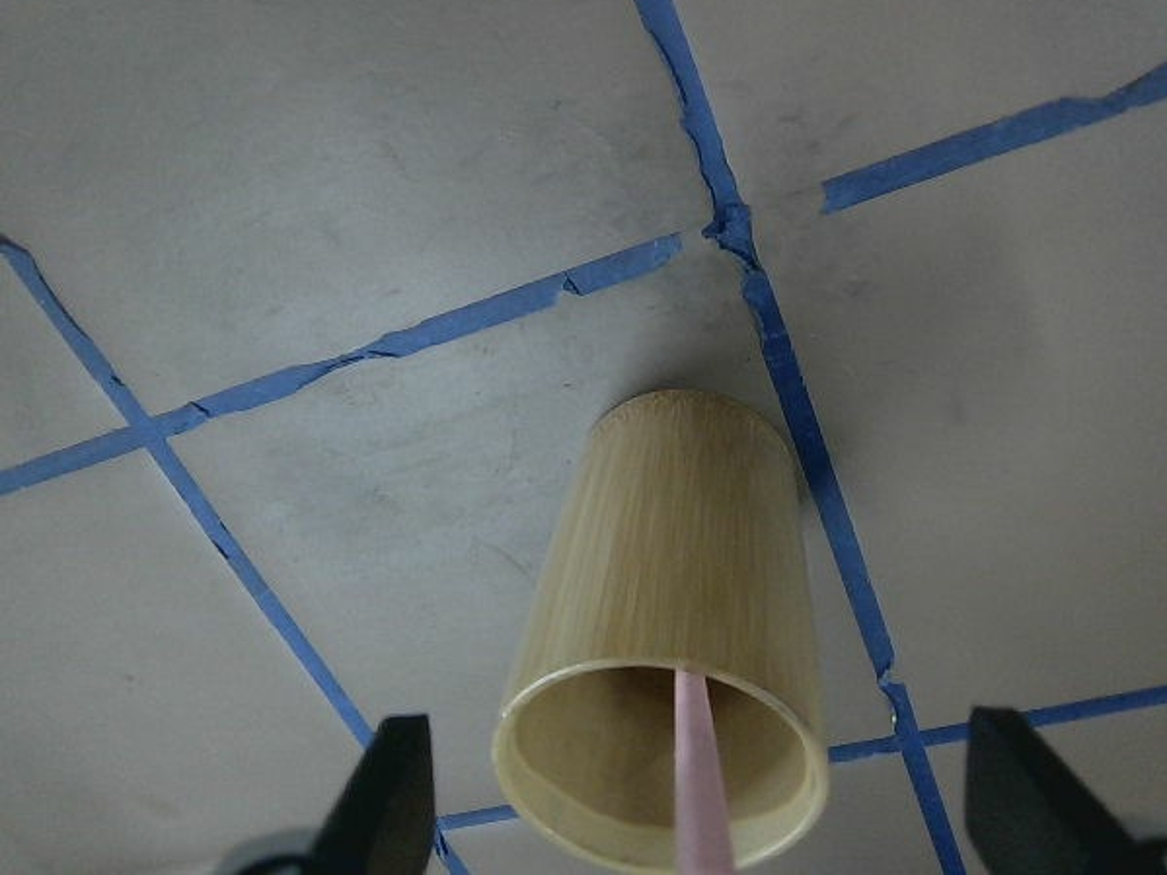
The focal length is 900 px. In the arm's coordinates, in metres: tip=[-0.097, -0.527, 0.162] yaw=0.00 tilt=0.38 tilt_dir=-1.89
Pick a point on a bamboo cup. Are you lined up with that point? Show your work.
Bamboo cup: at (677, 562)
Spot straight below the gripper: (721, 367)
Offset right in the picture ≈ -0.009 m
Offset up in the picture ≈ -0.016 m
Picture right, in the arm's axes = (cos(yaw), sin(yaw)) = (cos(0.00), sin(0.00)) = (1.000, 0.000)
Picture up, in the arm's axes = (-sin(yaw), cos(yaw)) = (0.000, 1.000)
Move = offset right * picture right + offset up * picture up = -0.009 * (1.000, 0.000) + (-0.016) * (0.000, 1.000) = (-0.009, -0.016) m
New position = tip + move = (-0.097, -0.527) + (-0.009, -0.016) = (-0.106, -0.543) m
Distance to move = sqrt((-0.009)^2 + (-0.016)^2) = 0.018 m
Lined up (within 0.02 m)? 0.018 < 0.02, so yes
